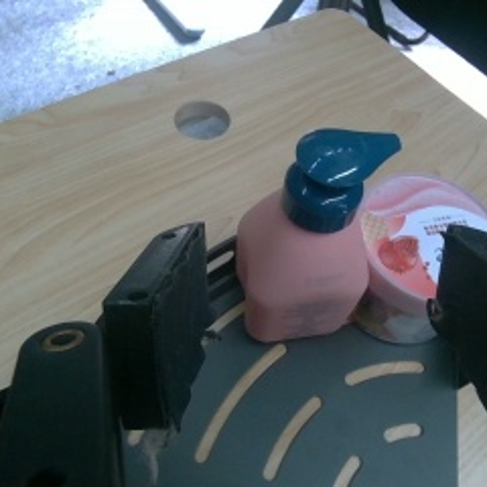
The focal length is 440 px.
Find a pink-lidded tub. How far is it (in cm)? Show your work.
Pixel: (414, 203)
Endpoints: (363, 327), (449, 182)
Span in pixels = √((449 - 363)² + (327 - 182)²) = 169 px
Physical span ≈ 11.2 cm
Depth = focal length · physical span / span in pixels = 440 · 11.2 / 169 = 29.2 cm
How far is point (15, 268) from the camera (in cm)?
29.9
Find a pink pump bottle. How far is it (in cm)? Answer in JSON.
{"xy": [301, 246], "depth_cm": 21.5}
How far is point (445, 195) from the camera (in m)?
0.287
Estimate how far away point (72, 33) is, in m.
1.382
